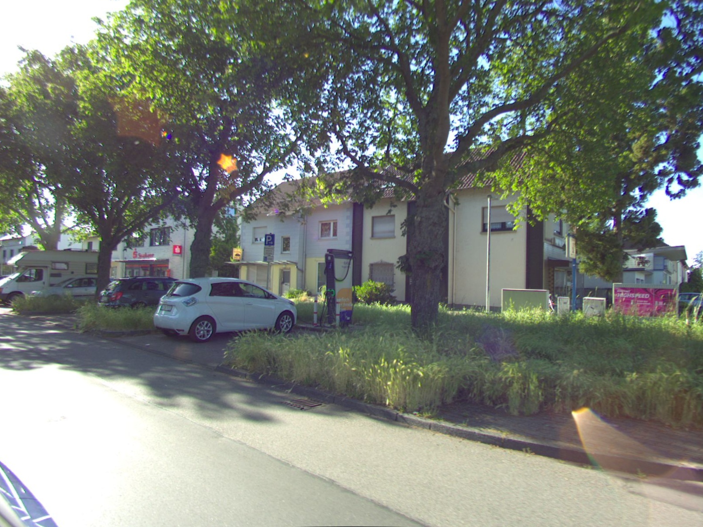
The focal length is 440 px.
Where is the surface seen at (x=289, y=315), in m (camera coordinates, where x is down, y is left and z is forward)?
(1.45, 1.79, 12.59)

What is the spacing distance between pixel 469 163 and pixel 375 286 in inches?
637

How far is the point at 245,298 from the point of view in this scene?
38.1 ft

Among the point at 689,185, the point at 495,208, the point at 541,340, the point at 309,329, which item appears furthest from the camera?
the point at 495,208

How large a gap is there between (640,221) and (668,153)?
9.19ft

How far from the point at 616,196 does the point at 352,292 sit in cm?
771

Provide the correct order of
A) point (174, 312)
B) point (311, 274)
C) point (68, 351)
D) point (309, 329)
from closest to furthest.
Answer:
point (68, 351), point (174, 312), point (309, 329), point (311, 274)

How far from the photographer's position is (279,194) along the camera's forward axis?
56.4 feet

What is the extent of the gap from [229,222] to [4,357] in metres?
14.4

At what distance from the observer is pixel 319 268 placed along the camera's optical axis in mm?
31038

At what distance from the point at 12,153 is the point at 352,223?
1791 cm

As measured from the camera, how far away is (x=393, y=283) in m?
26.8

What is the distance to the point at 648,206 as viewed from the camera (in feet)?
56.0

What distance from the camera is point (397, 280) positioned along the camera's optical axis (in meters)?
26.7

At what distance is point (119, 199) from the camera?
19.8 m

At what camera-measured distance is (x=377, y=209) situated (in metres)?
27.9

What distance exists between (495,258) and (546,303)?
9.27 m

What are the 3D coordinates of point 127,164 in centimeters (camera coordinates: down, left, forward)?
(-291, 678, 1330)

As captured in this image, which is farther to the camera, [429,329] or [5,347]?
[5,347]

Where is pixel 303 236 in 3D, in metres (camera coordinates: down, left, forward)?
(-1.88, 3.46, 31.78)

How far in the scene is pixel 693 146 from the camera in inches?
634

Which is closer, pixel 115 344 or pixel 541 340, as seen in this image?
pixel 541 340

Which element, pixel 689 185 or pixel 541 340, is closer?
pixel 541 340
